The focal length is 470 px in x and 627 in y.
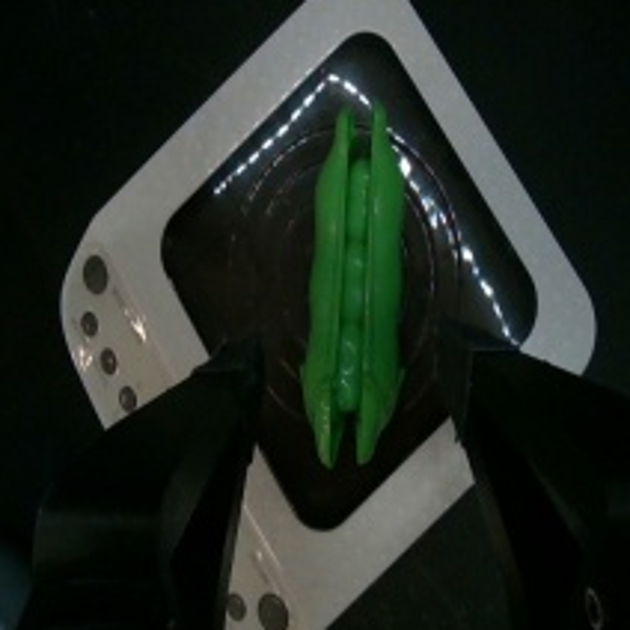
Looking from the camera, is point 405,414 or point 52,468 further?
point 52,468

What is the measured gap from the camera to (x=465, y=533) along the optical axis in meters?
0.192

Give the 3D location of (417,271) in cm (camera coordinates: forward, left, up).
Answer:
(19.1, -4.2, 1.3)

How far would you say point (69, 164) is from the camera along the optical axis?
8.74 inches

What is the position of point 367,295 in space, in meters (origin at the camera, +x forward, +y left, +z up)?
(0.161, -0.018, 0.005)

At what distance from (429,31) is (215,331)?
0.136 metres

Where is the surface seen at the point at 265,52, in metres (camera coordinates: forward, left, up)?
(0.194, 0.021, 0.083)

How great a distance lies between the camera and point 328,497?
187 millimetres

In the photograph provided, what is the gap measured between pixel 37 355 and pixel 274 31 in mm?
156

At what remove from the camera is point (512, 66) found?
19.7cm

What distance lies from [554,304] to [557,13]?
0.323 ft

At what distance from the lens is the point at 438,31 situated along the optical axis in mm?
201

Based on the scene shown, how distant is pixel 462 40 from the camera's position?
0.657ft

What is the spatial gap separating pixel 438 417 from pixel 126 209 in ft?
0.472

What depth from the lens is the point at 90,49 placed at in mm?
223

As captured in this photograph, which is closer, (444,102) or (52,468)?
(444,102)

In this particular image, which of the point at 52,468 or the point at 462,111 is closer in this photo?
the point at 462,111

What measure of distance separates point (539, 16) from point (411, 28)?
60 millimetres

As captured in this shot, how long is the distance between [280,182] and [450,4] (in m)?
0.097

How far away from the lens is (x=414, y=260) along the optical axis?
0.191 m

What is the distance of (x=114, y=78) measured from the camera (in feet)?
0.724
